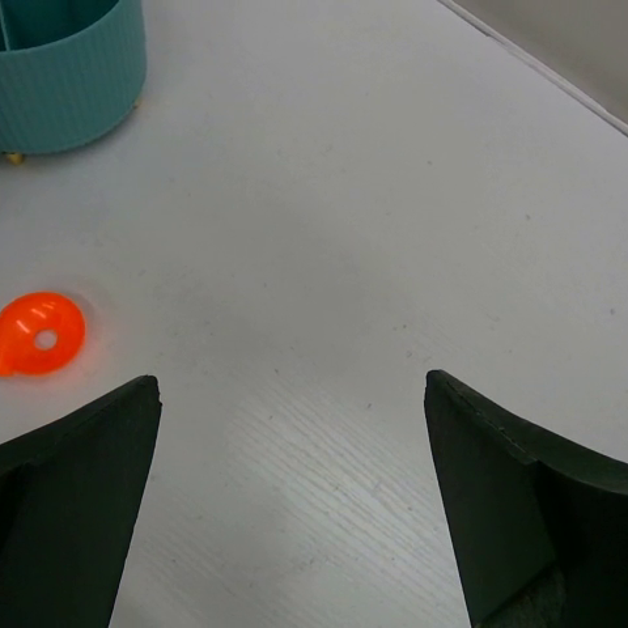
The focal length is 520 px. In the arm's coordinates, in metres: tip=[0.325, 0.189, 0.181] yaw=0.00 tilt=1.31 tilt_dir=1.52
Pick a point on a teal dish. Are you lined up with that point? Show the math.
Teal dish: at (29, 77)
Going straight down, the gripper lands at: (247, 468)
Error right in the image: about -0.126 m
Error up in the image: about 0.176 m
Image right, in the arm's axes = (cos(yaw), sin(yaw)) = (cos(0.00), sin(0.00)) = (1.000, 0.000)
Image up, in the arm's axes = (-sin(yaw), cos(yaw)) = (0.000, 1.000)
Move = error right * image right + error up * image up = -0.126 * (1.000, 0.000) + 0.176 * (0.000, 1.000) = (-0.126, 0.176) m
Target = tip + move = (0.325, 0.189) + (-0.126, 0.176) = (0.199, 0.365) m
Length of the move = sqrt((-0.126)^2 + 0.176^2) = 0.216 m
Lined up (within 0.02 m)? 0.216 >= 0.02, so no
